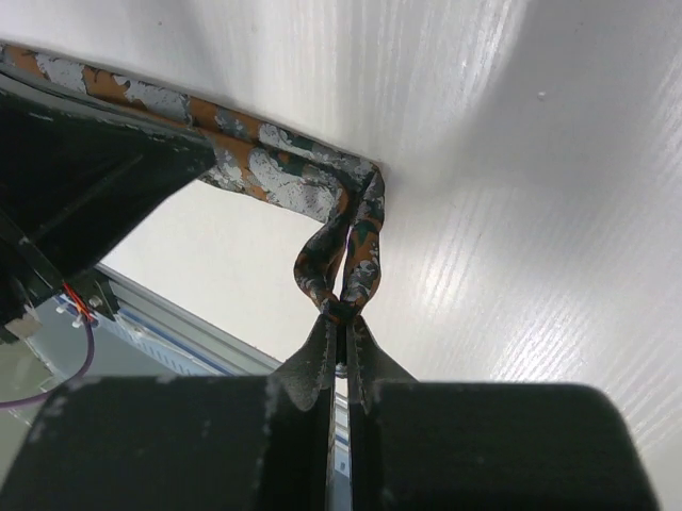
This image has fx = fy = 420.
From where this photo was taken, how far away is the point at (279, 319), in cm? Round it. 31 cm.
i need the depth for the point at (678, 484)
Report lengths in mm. 26 mm.
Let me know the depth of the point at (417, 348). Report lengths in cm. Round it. 26 cm.
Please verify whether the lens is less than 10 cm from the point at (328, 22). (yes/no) No.
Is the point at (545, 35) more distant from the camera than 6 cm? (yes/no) Yes.
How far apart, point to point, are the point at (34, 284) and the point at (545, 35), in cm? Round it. 19 cm.
